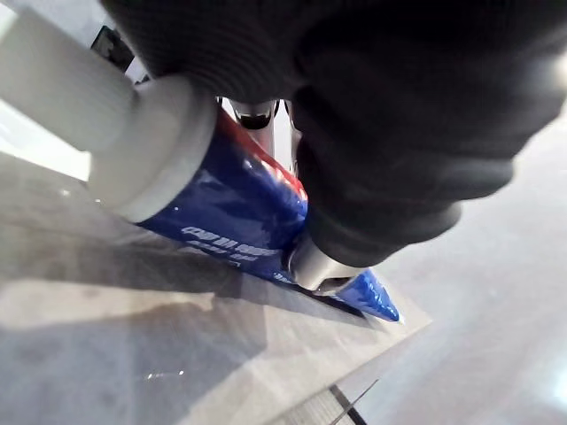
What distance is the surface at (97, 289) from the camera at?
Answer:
78 mm
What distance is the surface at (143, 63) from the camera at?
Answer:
66 mm
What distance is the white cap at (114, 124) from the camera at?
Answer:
60 mm
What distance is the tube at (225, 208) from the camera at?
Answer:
84 mm
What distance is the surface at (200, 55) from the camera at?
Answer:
60 mm
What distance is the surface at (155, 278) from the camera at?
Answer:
97 mm
